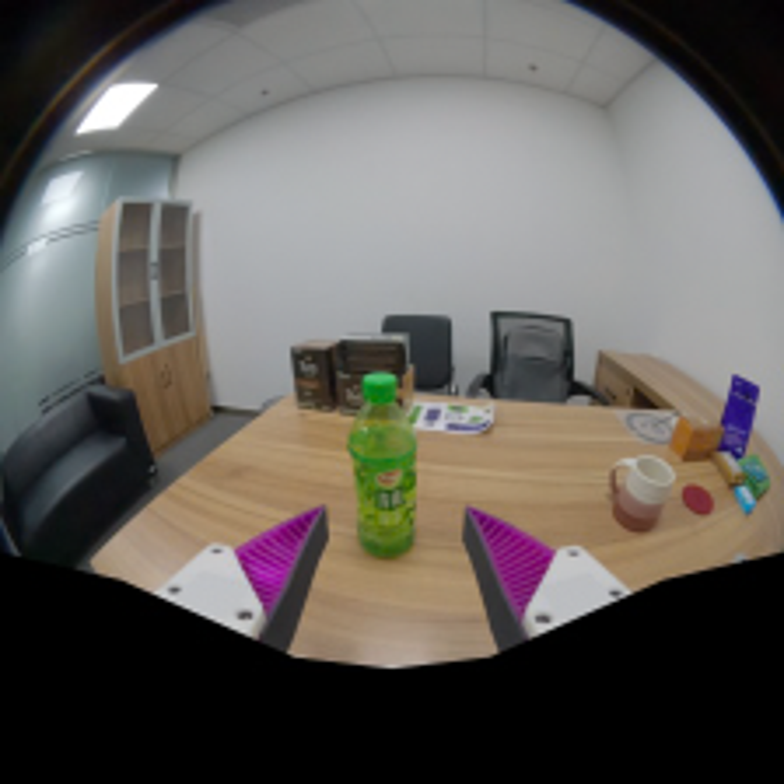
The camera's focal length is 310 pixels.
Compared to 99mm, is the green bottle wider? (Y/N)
N
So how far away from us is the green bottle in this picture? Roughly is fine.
243mm
